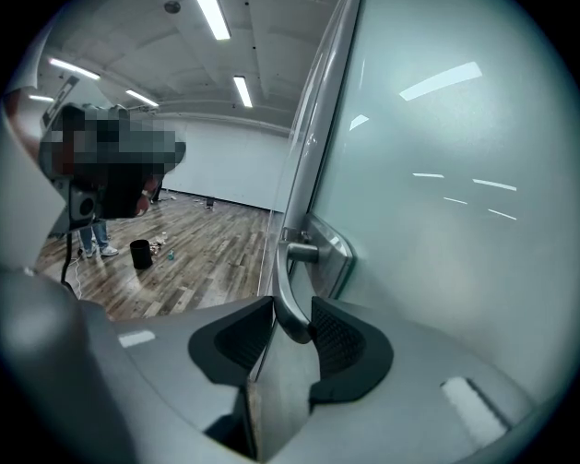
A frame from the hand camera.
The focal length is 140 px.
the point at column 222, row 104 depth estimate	2.65 meters.
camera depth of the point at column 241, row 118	2.86 meters.
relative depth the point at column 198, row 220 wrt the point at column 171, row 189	-1.02 meters.
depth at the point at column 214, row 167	3.19 meters.
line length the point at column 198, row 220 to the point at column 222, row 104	3.22 meters.
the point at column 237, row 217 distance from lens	2.79 meters.
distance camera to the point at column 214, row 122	2.83 meters.
